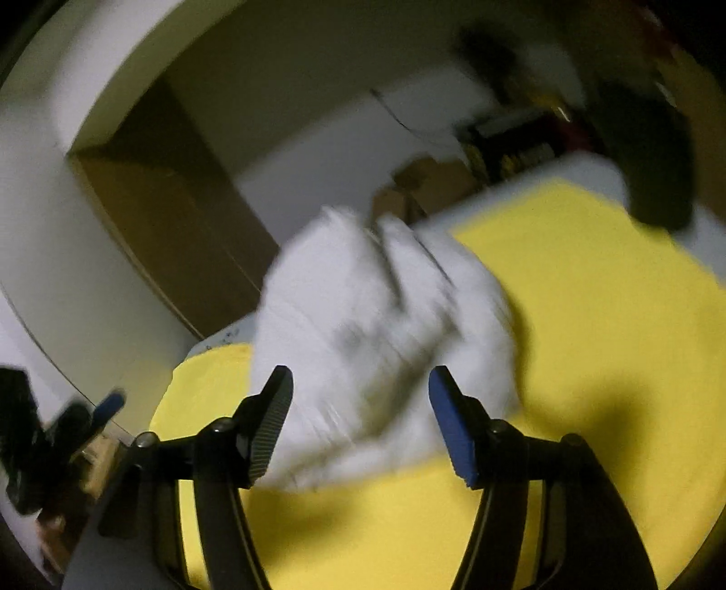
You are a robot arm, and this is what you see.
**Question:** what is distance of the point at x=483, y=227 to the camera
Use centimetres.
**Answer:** Approx. 47.9 centimetres

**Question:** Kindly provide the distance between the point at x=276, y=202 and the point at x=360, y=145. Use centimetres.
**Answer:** Approx. 67.5 centimetres

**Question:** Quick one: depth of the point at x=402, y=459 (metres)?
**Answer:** Approx. 0.222 metres

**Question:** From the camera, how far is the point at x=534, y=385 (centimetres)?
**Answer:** Approx. 21.8 centimetres

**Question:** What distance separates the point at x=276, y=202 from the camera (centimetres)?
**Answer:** Approx. 172.3 centimetres

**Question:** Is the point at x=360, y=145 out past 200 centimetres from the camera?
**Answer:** Nope

